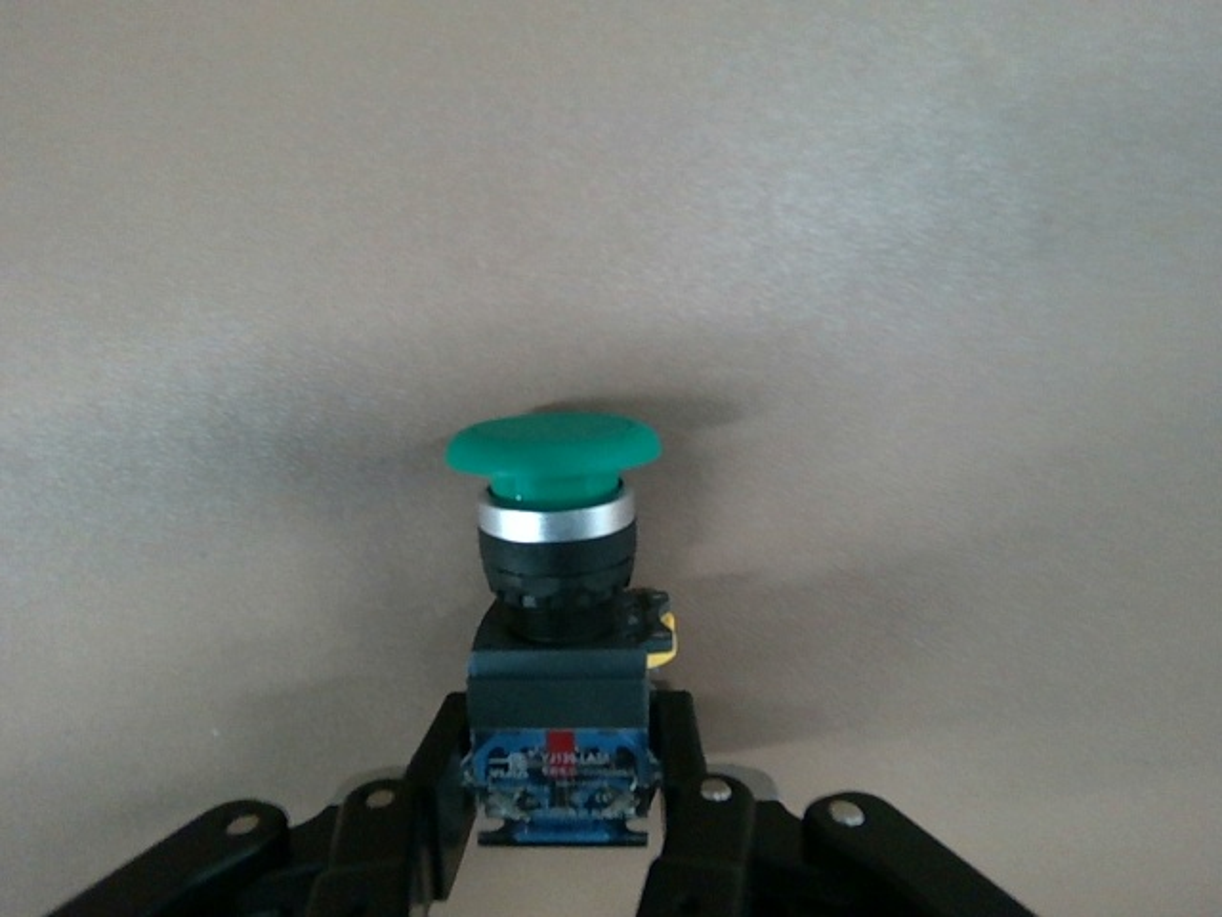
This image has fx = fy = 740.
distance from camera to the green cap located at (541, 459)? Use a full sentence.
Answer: From where the picture was taken, the green cap located at (541, 459) is about 12.9 cm away.
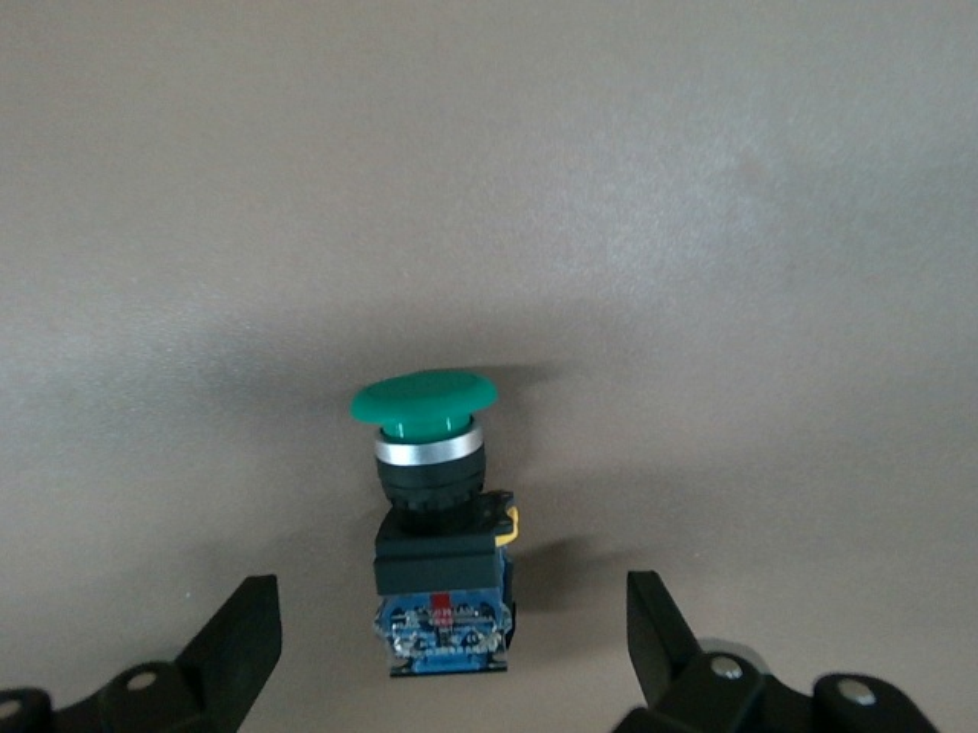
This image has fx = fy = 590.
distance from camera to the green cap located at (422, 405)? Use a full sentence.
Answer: From where the picture was taken, the green cap located at (422, 405) is about 15.2 cm away.
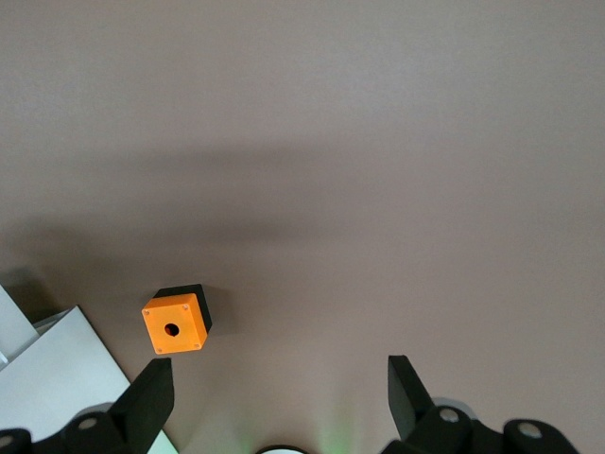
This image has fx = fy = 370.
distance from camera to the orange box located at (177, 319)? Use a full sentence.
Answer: From where the picture was taken, the orange box located at (177, 319) is about 52.4 cm away.
